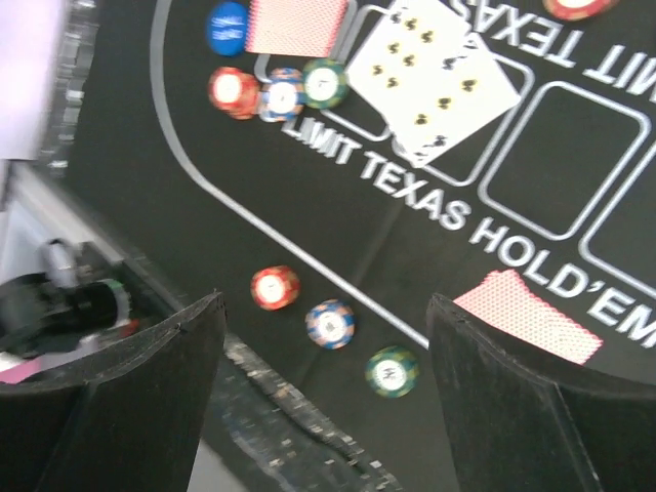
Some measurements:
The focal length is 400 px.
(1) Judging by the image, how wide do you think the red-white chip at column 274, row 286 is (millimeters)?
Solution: 48
